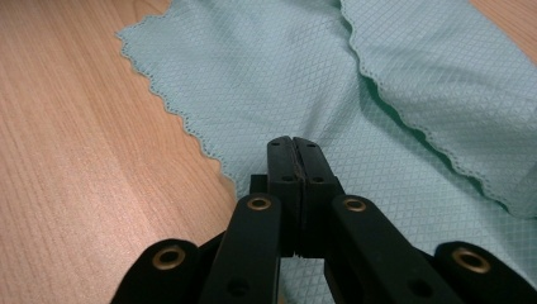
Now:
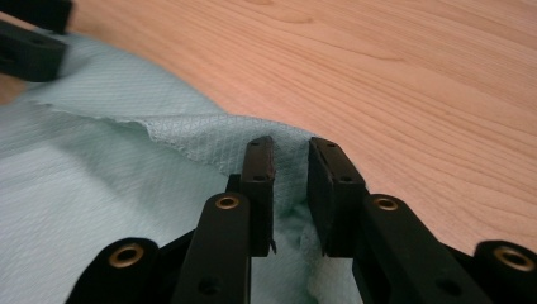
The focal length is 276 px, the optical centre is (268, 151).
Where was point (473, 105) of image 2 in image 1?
out of view
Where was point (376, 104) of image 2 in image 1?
out of view
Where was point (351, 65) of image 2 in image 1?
out of view
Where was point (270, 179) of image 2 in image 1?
on the gripper
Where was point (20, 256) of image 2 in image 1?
[287, 125]
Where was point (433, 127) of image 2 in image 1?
out of view
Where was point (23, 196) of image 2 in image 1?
[284, 75]
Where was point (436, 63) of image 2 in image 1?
out of view
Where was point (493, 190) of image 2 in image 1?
out of view
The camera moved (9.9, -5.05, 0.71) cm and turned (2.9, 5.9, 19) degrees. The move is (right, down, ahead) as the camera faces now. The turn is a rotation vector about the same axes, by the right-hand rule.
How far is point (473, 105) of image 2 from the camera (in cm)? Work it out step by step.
Same point in image 1: out of view, so can't triangulate
Depth by eye ≈ 15.3 cm
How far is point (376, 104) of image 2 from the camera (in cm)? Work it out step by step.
Same point in image 1: out of view, so can't triangulate
Depth by eye ≈ 15.3 cm
